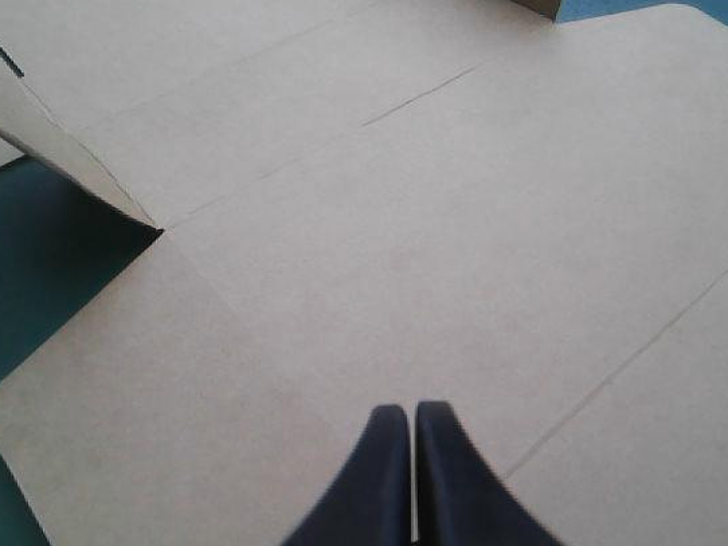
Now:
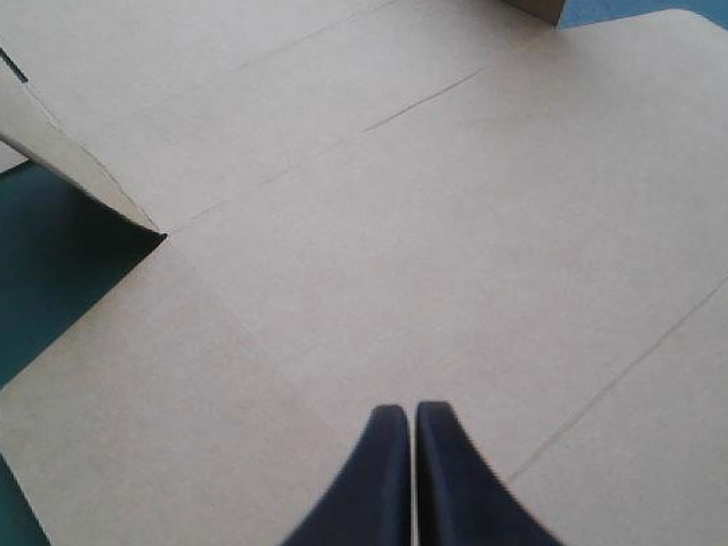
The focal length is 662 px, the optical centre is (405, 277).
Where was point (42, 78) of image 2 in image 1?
[38, 73]
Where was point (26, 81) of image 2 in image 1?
[22, 76]
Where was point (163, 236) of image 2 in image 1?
[159, 232]
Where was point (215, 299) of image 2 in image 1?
[212, 295]
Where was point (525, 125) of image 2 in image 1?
[523, 120]
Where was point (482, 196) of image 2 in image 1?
[480, 191]
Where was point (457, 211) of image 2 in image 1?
[455, 206]
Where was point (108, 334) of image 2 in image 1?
[105, 330]
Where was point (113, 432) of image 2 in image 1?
[110, 428]
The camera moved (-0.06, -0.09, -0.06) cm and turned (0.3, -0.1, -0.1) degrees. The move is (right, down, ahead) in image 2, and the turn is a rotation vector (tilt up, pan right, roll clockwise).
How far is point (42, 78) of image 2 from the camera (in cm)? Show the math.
In image 1: (38, 73)
Lens distortion: small
Corrected for the turn = (38, 73) rotated by (-0.3, 0.1, 0.1) degrees = (40, 76)
Parallax in x = 40 − 42 = -2 px, too small to triangulate
Depth ≈ 35.0 cm
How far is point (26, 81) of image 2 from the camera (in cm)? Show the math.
In image 1: (22, 76)
Lens distortion: small
Corrected for the turn = (22, 76) rotated by (-0.3, 0.1, 0.1) degrees = (24, 79)
Parallax in x = 24 − 26 = -2 px, too small to triangulate
Depth ≈ 34.7 cm
